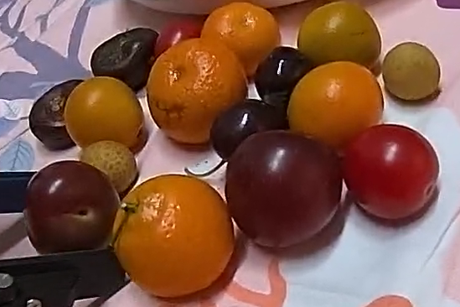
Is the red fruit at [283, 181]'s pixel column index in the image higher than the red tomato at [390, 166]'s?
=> no
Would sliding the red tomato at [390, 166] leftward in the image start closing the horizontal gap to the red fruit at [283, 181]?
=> yes
